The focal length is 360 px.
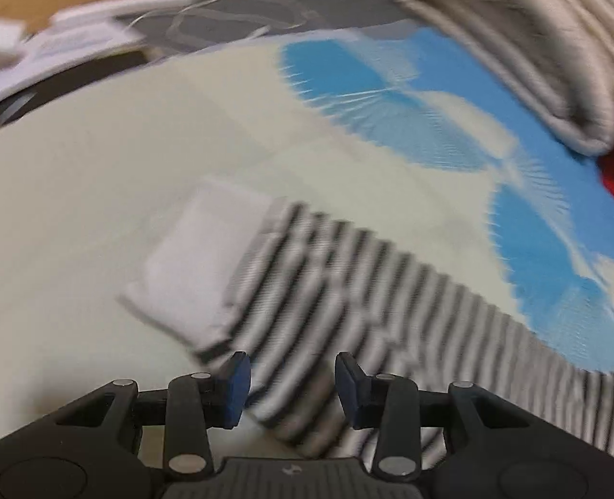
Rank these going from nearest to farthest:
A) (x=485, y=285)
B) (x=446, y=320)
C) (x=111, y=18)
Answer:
(x=446, y=320), (x=485, y=285), (x=111, y=18)

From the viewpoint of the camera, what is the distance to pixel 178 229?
8.24 inches

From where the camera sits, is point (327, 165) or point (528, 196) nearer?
point (327, 165)

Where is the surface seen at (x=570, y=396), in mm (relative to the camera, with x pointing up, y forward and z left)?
(-123, 231, -235)

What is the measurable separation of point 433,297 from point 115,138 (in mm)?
259

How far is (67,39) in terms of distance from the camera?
0.277 metres

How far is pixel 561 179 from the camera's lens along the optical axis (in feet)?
1.435

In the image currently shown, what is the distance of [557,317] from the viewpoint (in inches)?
10.74

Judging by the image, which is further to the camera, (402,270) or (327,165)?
(327,165)

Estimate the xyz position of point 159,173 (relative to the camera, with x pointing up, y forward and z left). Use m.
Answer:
(0.054, 0.229, 0.102)

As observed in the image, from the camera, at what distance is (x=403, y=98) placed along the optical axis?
38.2 cm

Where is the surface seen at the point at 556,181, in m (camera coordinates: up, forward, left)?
(0.107, 0.425, -0.366)

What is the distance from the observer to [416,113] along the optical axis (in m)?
0.371

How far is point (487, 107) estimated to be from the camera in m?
0.466

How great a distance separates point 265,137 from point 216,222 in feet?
0.320

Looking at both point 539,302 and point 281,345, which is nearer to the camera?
point 281,345

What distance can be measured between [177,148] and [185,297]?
122mm

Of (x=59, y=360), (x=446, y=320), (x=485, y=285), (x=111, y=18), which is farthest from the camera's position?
(x=111, y=18)

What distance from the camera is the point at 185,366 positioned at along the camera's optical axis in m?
0.172

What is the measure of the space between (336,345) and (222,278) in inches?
2.89

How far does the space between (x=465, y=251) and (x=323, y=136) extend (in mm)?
154

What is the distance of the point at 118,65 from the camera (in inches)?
10.90

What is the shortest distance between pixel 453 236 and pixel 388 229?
64 millimetres
